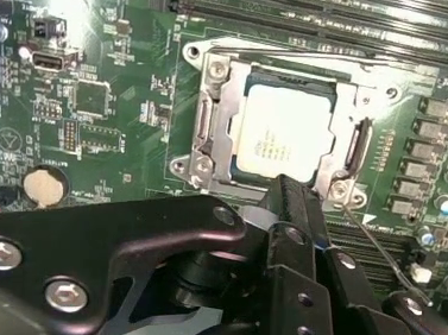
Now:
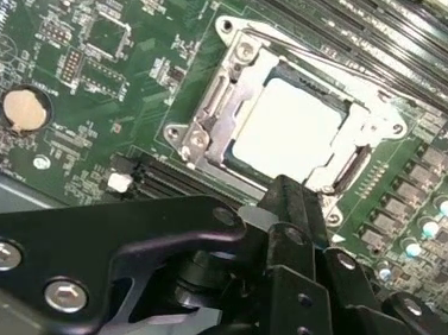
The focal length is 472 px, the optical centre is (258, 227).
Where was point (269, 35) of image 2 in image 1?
[235, 47]
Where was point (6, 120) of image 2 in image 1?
[31, 202]
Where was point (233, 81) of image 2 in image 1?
[216, 101]
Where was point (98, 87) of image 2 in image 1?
[99, 147]
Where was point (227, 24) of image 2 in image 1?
[193, 50]
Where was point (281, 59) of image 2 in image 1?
[253, 66]
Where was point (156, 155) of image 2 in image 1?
[170, 191]
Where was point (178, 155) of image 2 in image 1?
[190, 184]
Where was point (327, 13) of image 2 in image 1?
[283, 7]
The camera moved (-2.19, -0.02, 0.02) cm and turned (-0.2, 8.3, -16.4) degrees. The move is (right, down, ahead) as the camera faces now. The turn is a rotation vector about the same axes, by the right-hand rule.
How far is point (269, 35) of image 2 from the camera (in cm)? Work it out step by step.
In image 1: (235, 47)
Lens distortion: small
Corrected for the turn = (235, 47) rotated by (0.2, -8.3, 16.4) degrees = (219, 34)
Parallax in x = 219 - 269 = -50 px
Pixels from centre = 219 - 258 = -39 px
Depth = (focal length · move right - pixels from centre · move ahead) / parallax = (472 · (-2.19) - (-39) · 0.02) / (-50) = (-1033.68 - (-0.78)) / (-50) = -1032.9 / (-50) = 20.7 cm
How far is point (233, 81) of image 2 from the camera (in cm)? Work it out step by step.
In image 1: (216, 101)
Lens distortion: small
Corrected for the turn = (216, 101) rotated by (0.2, -8.3, 16.4) degrees = (185, 80)
Parallax in x = 185 - 233 = -48 px
Pixels from centre = 185 - 258 = -73 px
Depth = (focal length · move right - pixels from centre · move ahead) / parallax = (472 · (-2.19) - (-73) · 0.02) / (-48) = (-1033.68 - (-1.46)) / (-48) = -1032.22 / (-48) = 21.5 cm
